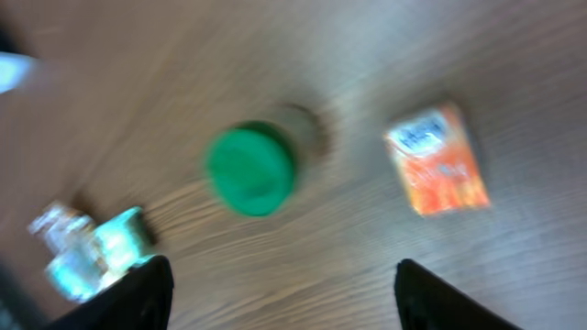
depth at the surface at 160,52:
293 millimetres.
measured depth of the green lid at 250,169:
199 millimetres.
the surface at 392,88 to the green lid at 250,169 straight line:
124 millimetres.
